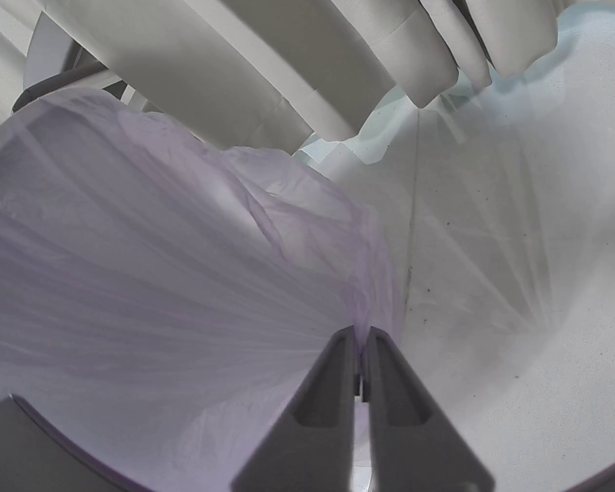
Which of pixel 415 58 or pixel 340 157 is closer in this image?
pixel 415 58

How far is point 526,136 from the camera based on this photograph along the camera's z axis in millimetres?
145

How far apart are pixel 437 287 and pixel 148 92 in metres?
0.467

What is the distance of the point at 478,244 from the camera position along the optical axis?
0.516 ft

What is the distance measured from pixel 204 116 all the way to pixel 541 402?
1.646 feet

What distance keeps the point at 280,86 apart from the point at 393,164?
0.167m

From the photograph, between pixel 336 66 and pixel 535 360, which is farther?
pixel 336 66

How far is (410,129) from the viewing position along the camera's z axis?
10.18 inches

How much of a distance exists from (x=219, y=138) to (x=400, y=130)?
0.296 metres

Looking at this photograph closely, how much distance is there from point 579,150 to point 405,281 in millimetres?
175

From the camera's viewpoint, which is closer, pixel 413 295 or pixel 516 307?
pixel 516 307

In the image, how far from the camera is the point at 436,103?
0.788ft

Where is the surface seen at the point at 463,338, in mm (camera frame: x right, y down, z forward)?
(99, 65, 144)

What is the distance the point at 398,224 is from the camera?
221 mm

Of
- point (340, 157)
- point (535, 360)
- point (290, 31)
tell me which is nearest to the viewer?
point (535, 360)

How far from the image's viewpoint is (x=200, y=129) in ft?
1.250

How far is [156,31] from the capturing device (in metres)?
0.266

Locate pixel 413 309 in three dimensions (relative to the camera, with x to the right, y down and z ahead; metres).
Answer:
(0.078, 0.051, 0.180)

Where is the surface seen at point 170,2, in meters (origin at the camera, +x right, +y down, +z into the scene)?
(-0.221, -0.328, 0.241)

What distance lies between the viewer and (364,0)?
0.142 m

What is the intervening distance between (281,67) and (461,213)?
239 mm

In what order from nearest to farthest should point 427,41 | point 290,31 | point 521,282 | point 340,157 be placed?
point 521,282 → point 427,41 → point 290,31 → point 340,157

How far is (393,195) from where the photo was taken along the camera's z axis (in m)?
0.240
